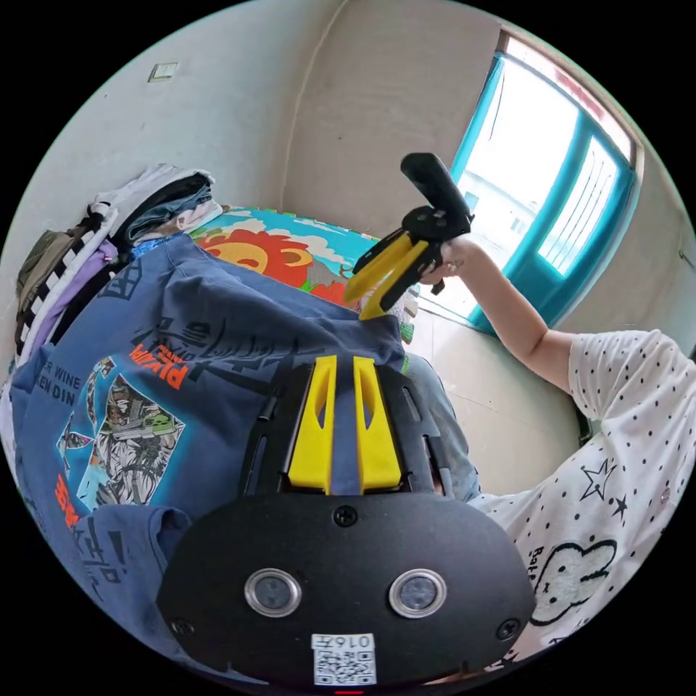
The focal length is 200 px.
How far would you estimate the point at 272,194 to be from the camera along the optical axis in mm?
1042

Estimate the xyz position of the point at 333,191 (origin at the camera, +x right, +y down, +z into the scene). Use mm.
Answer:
(-113, -1090, 1100)

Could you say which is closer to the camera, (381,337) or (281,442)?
(281,442)

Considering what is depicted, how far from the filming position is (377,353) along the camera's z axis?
25.9 centimetres

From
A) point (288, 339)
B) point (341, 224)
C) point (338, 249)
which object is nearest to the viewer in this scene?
point (288, 339)

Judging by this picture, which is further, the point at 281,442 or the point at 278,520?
the point at 281,442

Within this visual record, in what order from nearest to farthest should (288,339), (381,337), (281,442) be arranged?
(281,442) → (288,339) → (381,337)

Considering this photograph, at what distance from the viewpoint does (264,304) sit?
0.223m

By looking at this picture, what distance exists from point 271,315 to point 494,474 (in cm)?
147.3

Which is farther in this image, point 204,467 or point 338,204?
point 338,204

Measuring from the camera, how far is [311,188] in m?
1.101

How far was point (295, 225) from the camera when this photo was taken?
508 mm

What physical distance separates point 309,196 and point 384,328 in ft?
4.617

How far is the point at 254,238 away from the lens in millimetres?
427

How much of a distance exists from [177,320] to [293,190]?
1.441 m

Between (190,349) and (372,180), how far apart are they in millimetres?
1392

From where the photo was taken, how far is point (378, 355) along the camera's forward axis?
0.845 feet

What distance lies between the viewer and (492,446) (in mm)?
1087

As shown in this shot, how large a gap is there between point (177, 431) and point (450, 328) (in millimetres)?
1941

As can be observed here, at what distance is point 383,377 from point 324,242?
48.6cm

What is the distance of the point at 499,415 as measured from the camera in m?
1.263

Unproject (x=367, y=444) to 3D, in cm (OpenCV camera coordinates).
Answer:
(0.6, 3.3, 7.2)

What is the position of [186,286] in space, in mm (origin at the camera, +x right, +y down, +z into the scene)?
(-242, -102, 233)
